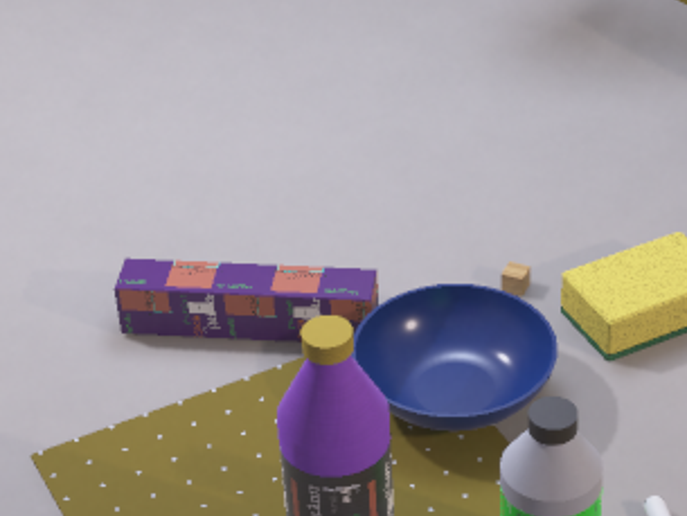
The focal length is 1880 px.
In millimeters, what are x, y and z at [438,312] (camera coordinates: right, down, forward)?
(70, 40, 1394)

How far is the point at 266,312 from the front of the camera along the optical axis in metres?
1.400

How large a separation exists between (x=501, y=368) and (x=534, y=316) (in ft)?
0.151

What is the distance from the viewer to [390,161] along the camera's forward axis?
1603mm

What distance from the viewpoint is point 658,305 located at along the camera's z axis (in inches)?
54.03

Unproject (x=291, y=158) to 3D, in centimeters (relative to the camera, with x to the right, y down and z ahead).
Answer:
(-4.4, -8.4, 161.3)

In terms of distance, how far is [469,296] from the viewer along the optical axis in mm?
1391

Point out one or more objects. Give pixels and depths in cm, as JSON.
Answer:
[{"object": "box", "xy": [237, 298], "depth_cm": 139.6}, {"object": "sponge", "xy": [645, 296], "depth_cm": 138.0}, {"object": "bottle", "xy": [550, 510], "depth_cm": 113.2}]

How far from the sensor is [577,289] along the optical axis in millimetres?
1392

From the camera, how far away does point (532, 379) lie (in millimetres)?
1341

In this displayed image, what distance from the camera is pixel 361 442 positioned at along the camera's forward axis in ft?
3.637

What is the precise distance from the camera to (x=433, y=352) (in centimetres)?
138.8
